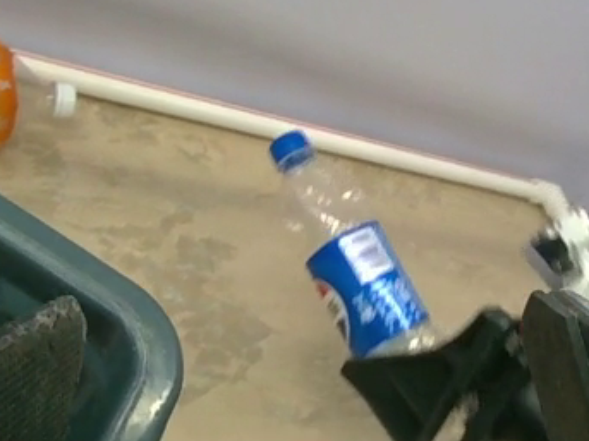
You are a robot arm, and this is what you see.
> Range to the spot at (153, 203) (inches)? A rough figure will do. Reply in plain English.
In camera coordinates, the spot at (153, 203) has a depth of 27 in.
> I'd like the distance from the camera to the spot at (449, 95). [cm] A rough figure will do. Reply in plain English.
Along the camera's viewing axis, the spot at (449, 95) is 85 cm out.
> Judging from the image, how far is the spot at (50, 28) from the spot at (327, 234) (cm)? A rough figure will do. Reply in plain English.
Straight-line distance, the spot at (50, 28) to the spot at (327, 234): 36 cm.
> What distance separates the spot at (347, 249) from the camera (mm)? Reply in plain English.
The camera is separated from the spot at (347, 249) by 491 mm.
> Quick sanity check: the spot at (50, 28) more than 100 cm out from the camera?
nope
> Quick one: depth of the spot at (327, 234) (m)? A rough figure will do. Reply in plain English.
Seen from the camera, the spot at (327, 234) lies at a depth of 0.50 m.
